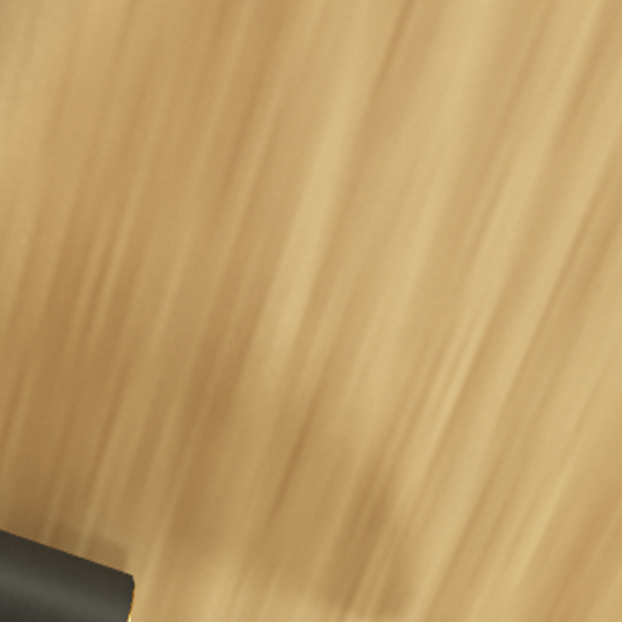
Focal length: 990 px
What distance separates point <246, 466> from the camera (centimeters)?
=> 14 centimeters
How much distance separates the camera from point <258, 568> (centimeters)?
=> 15 centimeters
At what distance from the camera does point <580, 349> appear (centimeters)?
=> 14 centimeters
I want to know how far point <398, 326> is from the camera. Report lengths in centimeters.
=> 14 centimeters
